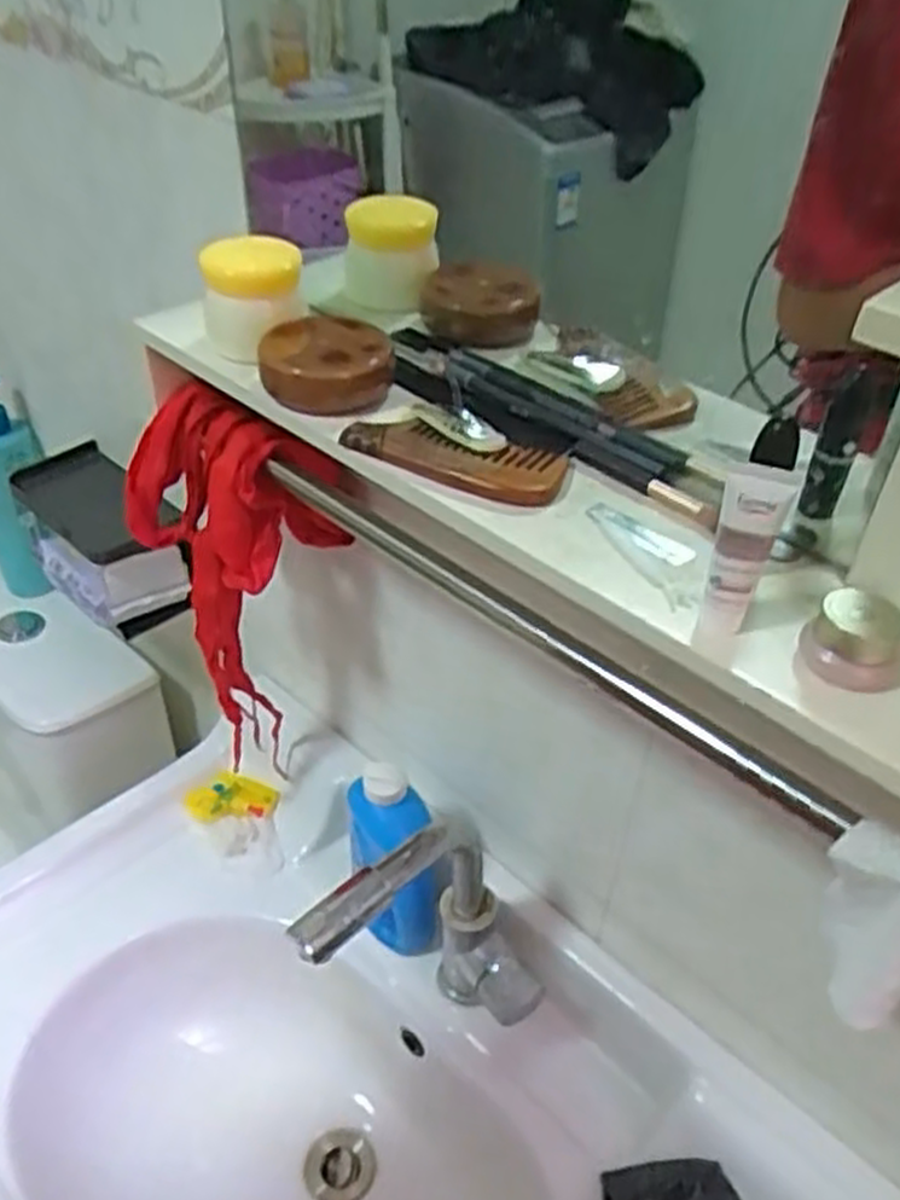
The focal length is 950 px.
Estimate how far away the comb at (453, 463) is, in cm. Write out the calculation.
Edge pixels: (340, 433), (562, 491)
True span ≈ 11.7 cm
Span in pixels = √((562 - 340)² + (491 - 433)²) = 229 px
Distance = focal length · true span / span in pixels = 950 · 11.7 / 229 = 48.5 cm
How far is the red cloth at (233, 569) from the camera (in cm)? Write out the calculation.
Edge pixels: (235, 403), (235, 768)
True span ≈ 28.2 cm
Span in pixels = 768 - 403 = 365 px
Distance = focal length · true span / span in pixels = 950 · 28.2 / 365 = 73.4 cm
